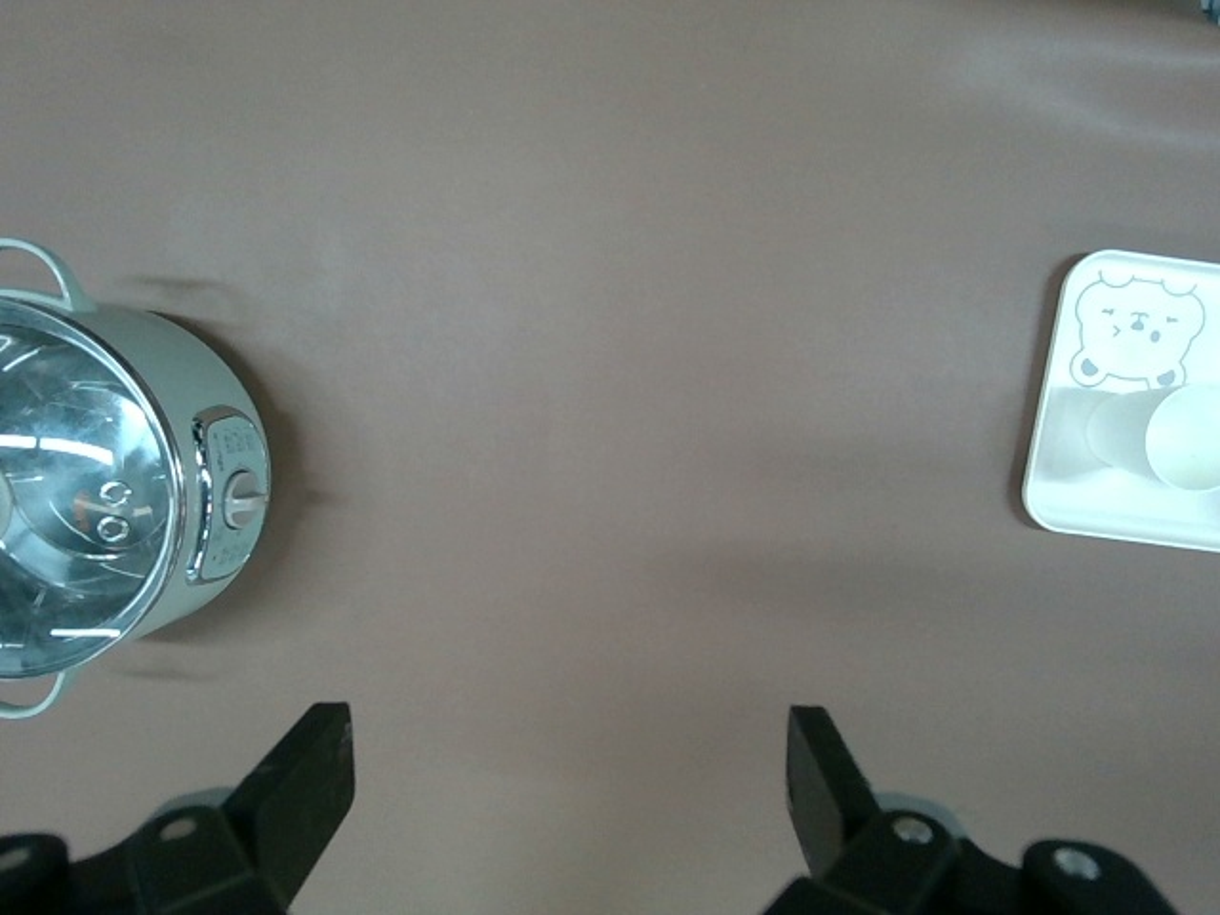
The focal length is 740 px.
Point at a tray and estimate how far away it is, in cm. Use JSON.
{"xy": [1068, 500], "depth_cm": 58.2}
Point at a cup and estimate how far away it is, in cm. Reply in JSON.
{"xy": [1188, 445], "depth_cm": 55.2}
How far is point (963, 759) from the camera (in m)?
0.616
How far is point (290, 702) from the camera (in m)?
0.608
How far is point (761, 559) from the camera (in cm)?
59.6
